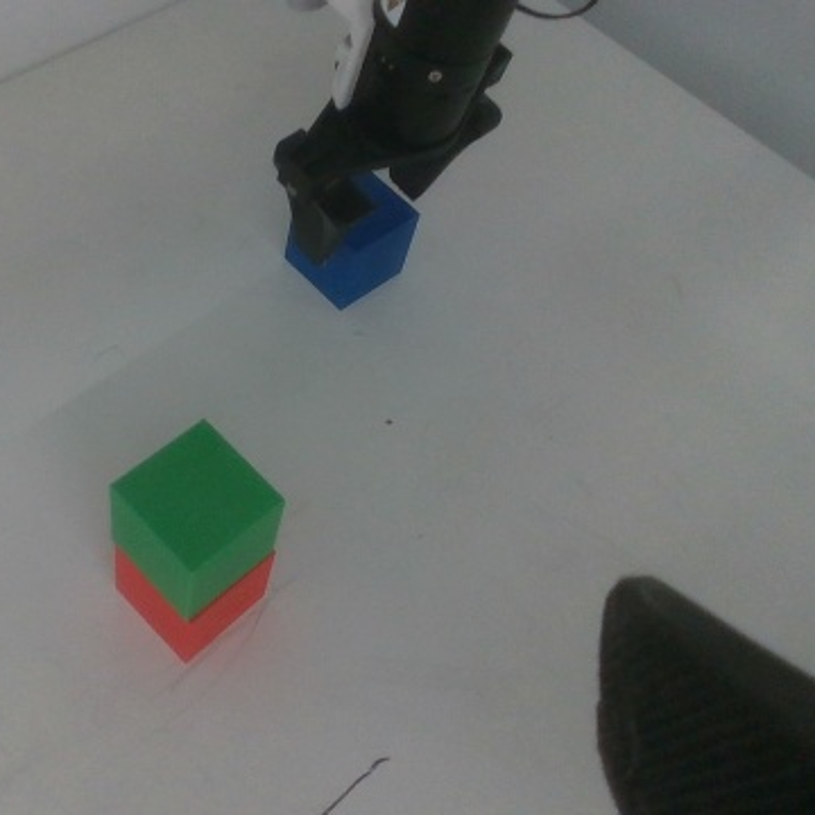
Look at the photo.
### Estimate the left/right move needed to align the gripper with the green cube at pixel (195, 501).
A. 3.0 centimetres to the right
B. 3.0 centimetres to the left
B

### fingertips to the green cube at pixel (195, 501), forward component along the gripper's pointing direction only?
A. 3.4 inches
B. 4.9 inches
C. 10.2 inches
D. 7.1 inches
C

